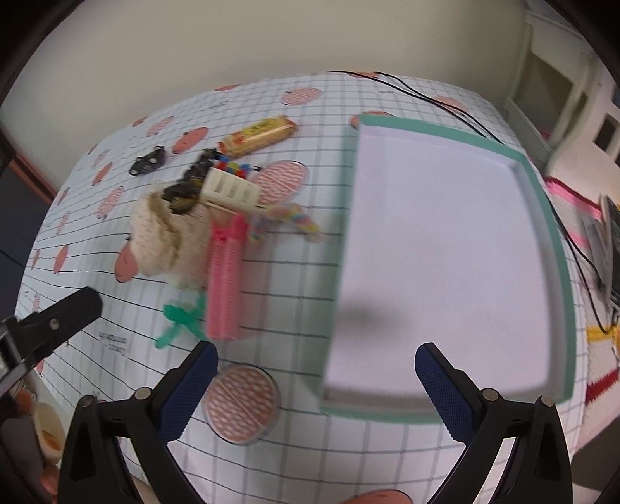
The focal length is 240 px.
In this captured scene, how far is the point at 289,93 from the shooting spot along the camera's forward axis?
0.334 meters

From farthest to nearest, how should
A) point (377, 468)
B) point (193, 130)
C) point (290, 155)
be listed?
point (193, 130) > point (290, 155) > point (377, 468)

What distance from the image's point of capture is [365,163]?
23.5 cm

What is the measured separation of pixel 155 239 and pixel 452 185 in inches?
11.21

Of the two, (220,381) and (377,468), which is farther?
(220,381)

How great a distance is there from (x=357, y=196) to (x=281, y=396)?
18.8cm

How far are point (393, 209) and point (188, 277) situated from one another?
193 millimetres

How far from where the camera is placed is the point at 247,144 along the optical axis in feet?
0.817

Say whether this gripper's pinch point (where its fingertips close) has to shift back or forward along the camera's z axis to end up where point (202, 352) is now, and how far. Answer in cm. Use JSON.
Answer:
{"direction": "back", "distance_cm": 4.3}

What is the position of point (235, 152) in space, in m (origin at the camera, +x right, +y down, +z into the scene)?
(-0.095, -0.146, 0.251)

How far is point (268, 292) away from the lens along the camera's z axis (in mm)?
193

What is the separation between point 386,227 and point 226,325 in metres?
0.157

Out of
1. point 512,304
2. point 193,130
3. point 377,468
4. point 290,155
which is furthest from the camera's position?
point 193,130

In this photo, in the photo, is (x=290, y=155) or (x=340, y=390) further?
(x=290, y=155)

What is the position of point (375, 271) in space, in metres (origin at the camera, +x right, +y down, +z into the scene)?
(0.049, -0.001, 0.189)

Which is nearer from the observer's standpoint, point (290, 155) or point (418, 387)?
point (418, 387)

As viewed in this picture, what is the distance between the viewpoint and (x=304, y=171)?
0.797 ft

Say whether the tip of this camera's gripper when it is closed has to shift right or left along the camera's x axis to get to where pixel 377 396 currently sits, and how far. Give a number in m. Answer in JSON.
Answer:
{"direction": "right", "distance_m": 0.044}

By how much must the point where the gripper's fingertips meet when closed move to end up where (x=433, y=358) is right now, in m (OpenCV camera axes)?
(0.047, -0.002, -0.045)

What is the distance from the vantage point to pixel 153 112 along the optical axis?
426 millimetres

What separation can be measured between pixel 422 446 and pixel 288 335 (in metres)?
0.140

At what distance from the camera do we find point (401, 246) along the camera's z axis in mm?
195

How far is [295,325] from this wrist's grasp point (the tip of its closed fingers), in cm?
5.4

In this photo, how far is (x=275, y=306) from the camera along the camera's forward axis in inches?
7.39

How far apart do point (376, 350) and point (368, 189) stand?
0.495 ft

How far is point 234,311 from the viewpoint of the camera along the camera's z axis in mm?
176

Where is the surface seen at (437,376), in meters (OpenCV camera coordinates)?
(0.048, 0.041, 0.079)
